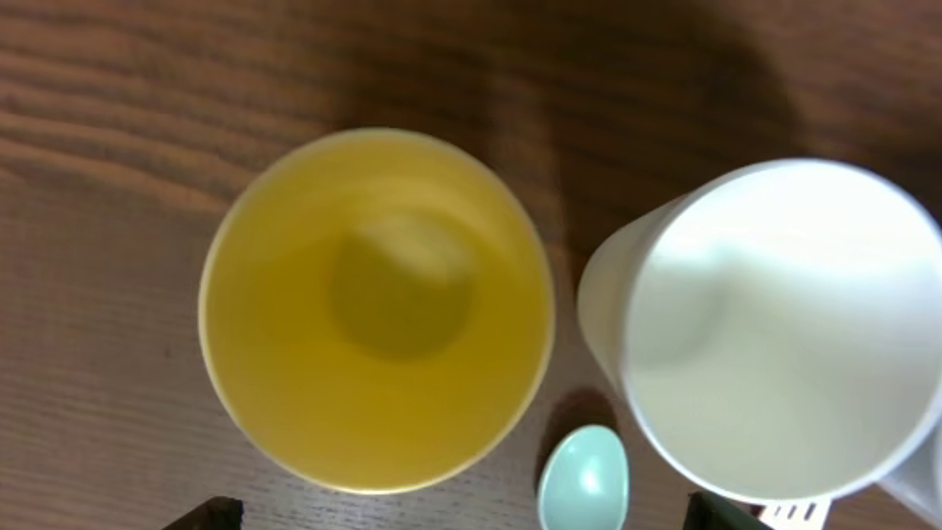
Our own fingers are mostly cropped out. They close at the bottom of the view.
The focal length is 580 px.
**Question:** Which side would I find the yellow cup at pixel x=377, y=306 on relative to my fingers, left or right? Format: JSON
**Answer:** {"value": "left"}

**Question:** Which side would I find the cream cup at pixel x=784, y=329 on relative to my fingers, left or right? Format: JSON
**Answer:** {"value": "right"}

**Question:** Which side would I find the teal spoon on relative to my fingers, left or right? Format: JSON
**Answer:** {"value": "right"}

**Question:** To aim the TCP right at the teal spoon, is that up or down in the image? Format: JSON
**Answer:** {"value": "down"}

